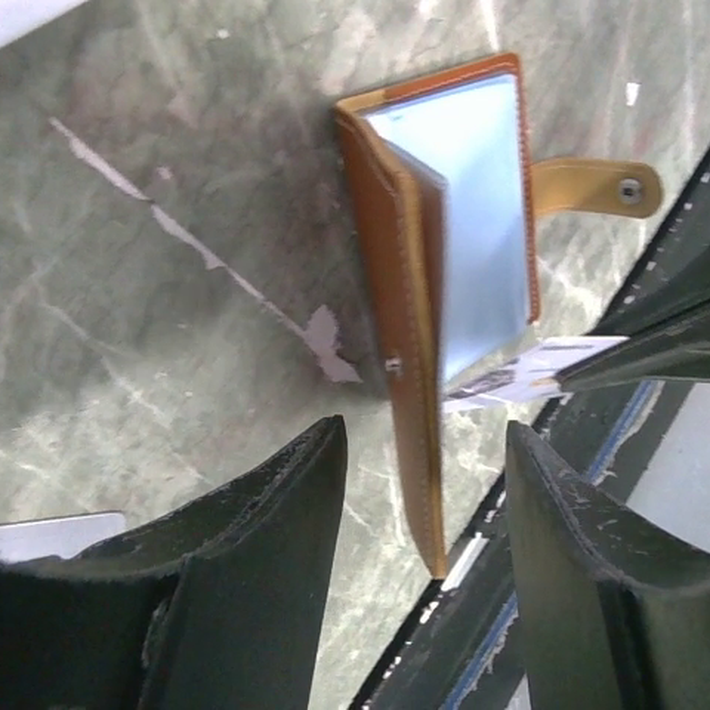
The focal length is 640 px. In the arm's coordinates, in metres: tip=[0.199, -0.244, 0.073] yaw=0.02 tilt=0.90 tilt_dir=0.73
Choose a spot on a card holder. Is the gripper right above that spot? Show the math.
Card holder: pixel (445, 111)
Where the gripper would land: (281, 360)
Error right in the picture ≈ 0.054 m
Error up in the picture ≈ 0.072 m
Picture right, in the arm's axes = (cos(yaw), sin(yaw)) = (cos(0.02), sin(0.02)) = (1.000, 0.020)
Picture up, in the arm's axes = (-sin(yaw), cos(yaw)) = (-0.020, 1.000)
Move = error right × picture right + error up × picture up = 0.054 × (1.000, 0.020) + 0.072 × (-0.020, 1.000) = (0.053, 0.073) m
Target = tip + move = (0.199, -0.244) + (0.053, 0.073) = (0.252, -0.171) m
Length of the move = √(0.053² + 0.073²) = 0.090 m
Lined up (within 0.02 m)? 0.090 ≥ 0.02, so no
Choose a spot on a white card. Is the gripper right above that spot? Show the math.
White card: pixel (519, 383)
Where the gripper would land: (281, 360)
Error right in the picture ≈ 0.048 m
Error up in the picture ≈ -0.005 m
Picture right, in the arm's axes = (cos(yaw), sin(yaw)) = (cos(0.02), sin(0.02)) = (1.000, 0.020)
Picture up, in the arm's axes = (-sin(yaw), cos(yaw)) = (-0.020, 1.000)
Move = error right × picture right + error up × picture up = 0.048 × (1.000, 0.020) + (-0.005) × (-0.020, 1.000) = (0.048, -0.004) m
Target = tip + move = (0.199, -0.244) + (0.048, -0.004) = (0.247, -0.248) m
Length of the move = √(0.048² + (-0.004)²) = 0.048 m
Lined up (within 0.02 m)? 0.048 ≥ 0.02, so no
